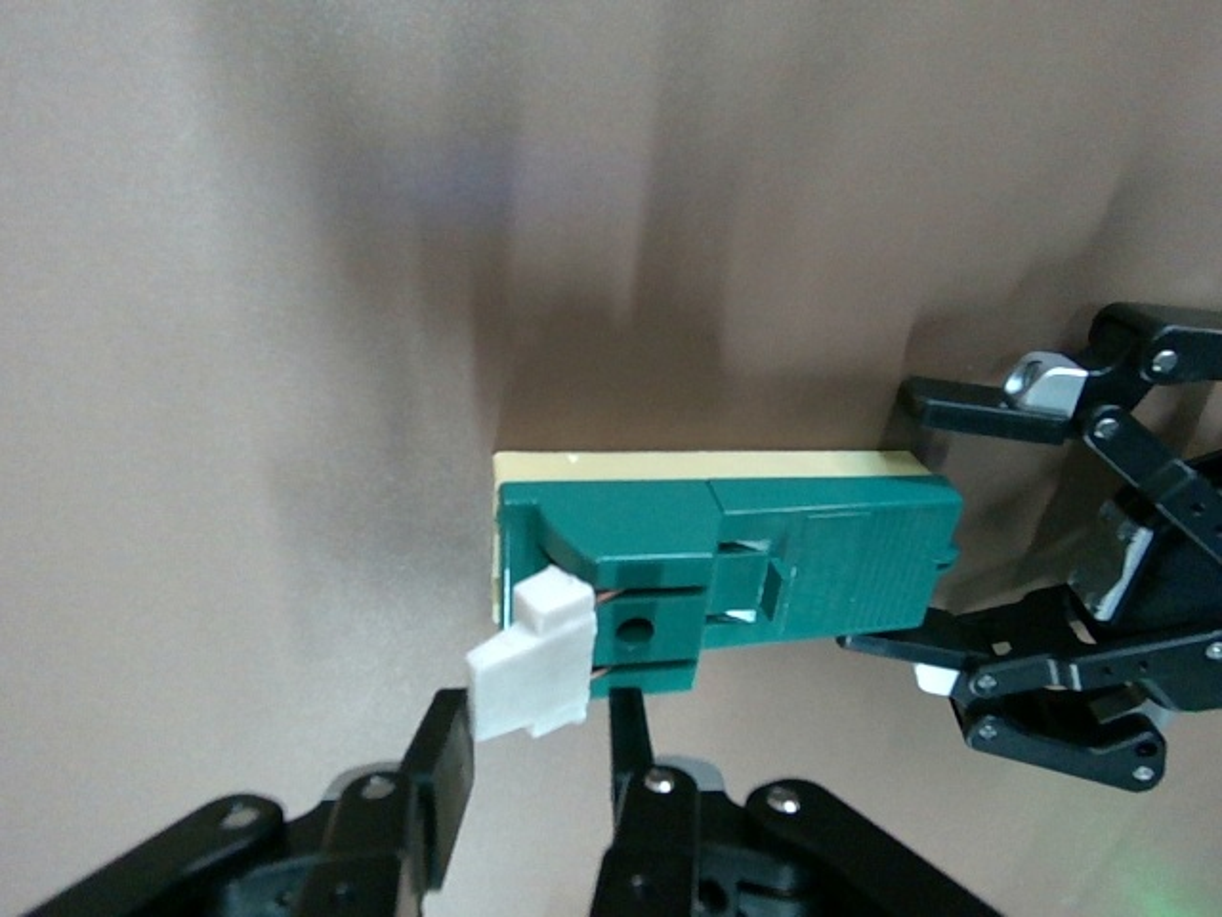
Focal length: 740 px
teleop here, will the small white block fit between the pads at 2 inches open? yes
distance from camera to the small white block (inches)? Reply in plain English. I'd say 5.7 inches.
